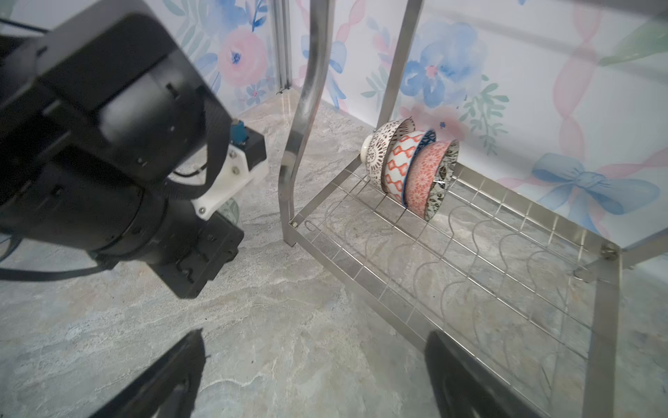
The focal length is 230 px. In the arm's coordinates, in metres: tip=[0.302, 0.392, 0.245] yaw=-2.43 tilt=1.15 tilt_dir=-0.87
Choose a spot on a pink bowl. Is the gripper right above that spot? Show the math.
Pink bowl: at (430, 175)
Spot straight below the gripper: (306, 387)
Offset right in the picture: about 0.158 m
Offset up in the picture: about 0.208 m
Picture right, in the arm's axes = (cos(yaw), sin(yaw)) = (cos(-2.43), sin(-2.43)) = (-0.757, -0.653)
Picture up, in the arm's axes = (-sin(yaw), cos(yaw)) = (0.653, -0.757)
Move = offset right * picture right + offset up * picture up = 0.158 * (-0.757, -0.653) + 0.208 * (0.653, -0.757) = (0.016, -0.261) m
Goal = tip + move = (0.302, 0.392) + (0.016, -0.261) = (0.318, 0.131) m
Distance to move = sqrt(0.016^2 + (-0.261)^2) = 0.261 m
Lined up (within 0.02 m)? 0.261 >= 0.02, so no
